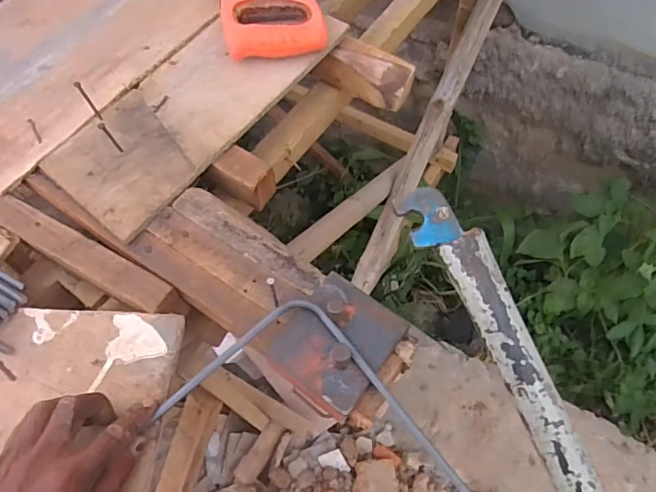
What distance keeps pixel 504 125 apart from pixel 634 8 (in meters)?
0.447

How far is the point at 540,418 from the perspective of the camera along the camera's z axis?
32.6cm

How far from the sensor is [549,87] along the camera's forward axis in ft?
4.439

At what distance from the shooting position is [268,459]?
4.217 feet

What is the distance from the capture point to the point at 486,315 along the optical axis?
1.108 feet

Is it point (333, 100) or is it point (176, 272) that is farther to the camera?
point (333, 100)

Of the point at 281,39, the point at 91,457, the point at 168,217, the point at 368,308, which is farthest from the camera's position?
the point at 281,39

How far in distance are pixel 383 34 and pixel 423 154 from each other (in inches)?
19.09

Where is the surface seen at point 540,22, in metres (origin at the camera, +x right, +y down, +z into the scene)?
(0.573, -0.603, 1.334)

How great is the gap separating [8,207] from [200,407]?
1.871 ft

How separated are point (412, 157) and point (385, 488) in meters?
0.833

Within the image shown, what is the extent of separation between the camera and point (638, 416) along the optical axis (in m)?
1.655

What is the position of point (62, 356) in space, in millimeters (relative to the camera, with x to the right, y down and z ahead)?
(-242, 101, 454)

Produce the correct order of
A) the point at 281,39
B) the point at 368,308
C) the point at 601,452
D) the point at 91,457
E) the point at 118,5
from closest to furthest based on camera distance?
the point at 91,457
the point at 368,308
the point at 281,39
the point at 118,5
the point at 601,452

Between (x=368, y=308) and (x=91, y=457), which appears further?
(x=368, y=308)

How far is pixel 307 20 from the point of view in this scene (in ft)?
1.917

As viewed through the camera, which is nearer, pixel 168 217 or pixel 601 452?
pixel 168 217

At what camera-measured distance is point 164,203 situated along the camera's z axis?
51.3 centimetres

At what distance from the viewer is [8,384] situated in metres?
0.445

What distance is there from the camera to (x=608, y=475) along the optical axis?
4.199 ft

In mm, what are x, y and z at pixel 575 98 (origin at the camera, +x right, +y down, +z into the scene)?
(672, -401, 1341)

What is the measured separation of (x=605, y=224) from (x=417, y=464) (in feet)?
2.573

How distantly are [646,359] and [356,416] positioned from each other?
168.4 cm
